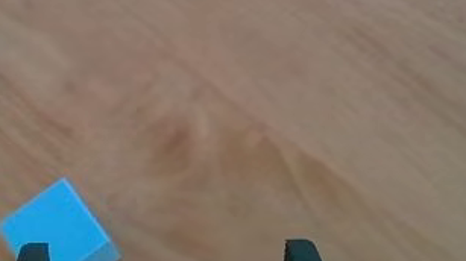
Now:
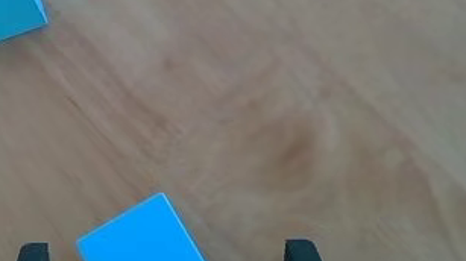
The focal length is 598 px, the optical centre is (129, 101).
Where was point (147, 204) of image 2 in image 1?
[52, 189]
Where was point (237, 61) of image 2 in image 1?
[125, 78]
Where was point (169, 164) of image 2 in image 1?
[76, 165]
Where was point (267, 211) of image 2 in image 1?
[157, 192]
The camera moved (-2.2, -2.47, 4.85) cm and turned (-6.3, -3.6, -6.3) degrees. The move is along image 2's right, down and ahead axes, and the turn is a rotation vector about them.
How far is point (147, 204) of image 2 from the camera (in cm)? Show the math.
In image 1: (52, 189)
Lens distortion: small
With the camera's turn undone = (52, 189) rotated by (6.3, 3.6, 6.3) degrees = (85, 116)
Disparity in y = 116 - 204 = -88 px
Pixels from centre = 116 - 101 = 15 px
Depth = (focal length * move down - pixels from centre * move ahead) / disparity = (598 * (-2.47) - 15 * 4.85) / (-88) = (-1477.06 - 72.75) / (-88) = -1549.81 / (-88) = 17.6 cm
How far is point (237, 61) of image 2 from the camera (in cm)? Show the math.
In image 1: (125, 78)
Lens distortion: small
With the camera's turn undone = (125, 78) rotated by (6.3, 3.6, 6.3) degrees = (169, 13)
Disparity in x = 169 - 237 = -68 px
Pixels from centre = 169 - 129 = 40 px
Depth = (focal length * move right - pixels from centre * move ahead) / disparity = (598 * (-2.2) - 40 * 4.85) / (-68) = (-1315.6 - 194) / (-68) = -1509.6 / (-68) = 22.2 cm
